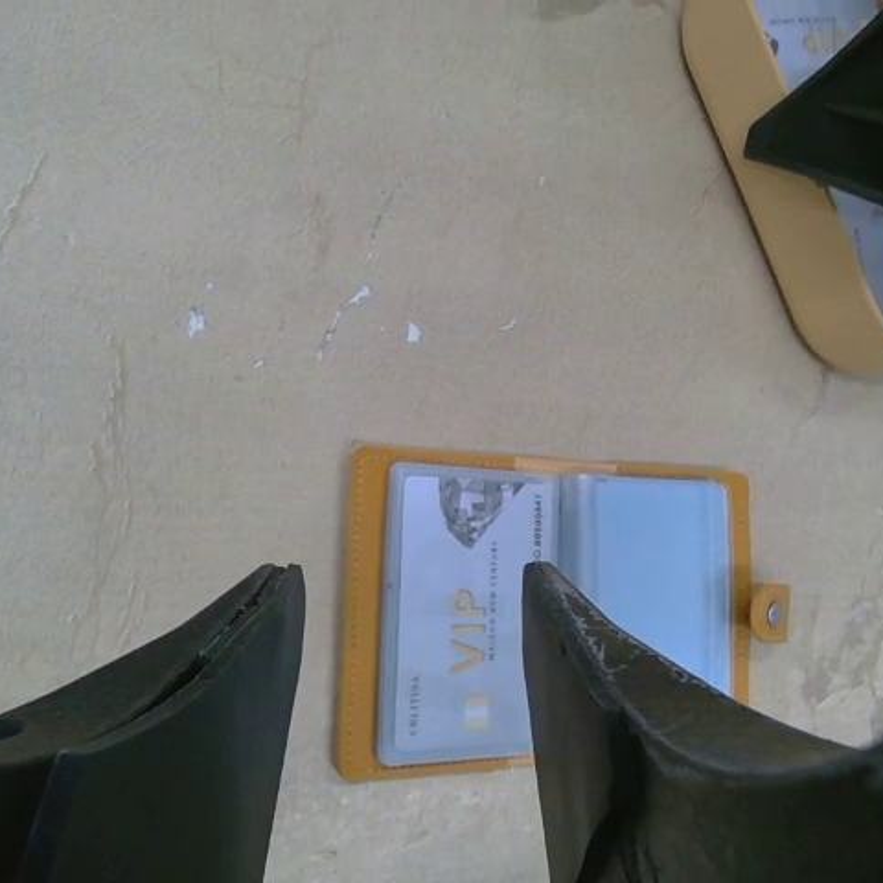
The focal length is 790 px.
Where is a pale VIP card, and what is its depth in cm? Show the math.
Position in the image: (475, 516)
Opposite edges: (458, 759), (476, 469)
Apparent span = sqrt((476 - 458)^2 + (759 - 469)^2) = 291 px
Actual span ≈ 9.3 cm
Distance = focal length * actual span / apparent span = 790 * 9.3 / 291 = 25.2 cm
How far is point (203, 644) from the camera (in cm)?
9.9
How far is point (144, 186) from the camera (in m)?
0.242
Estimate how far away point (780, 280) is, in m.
0.324
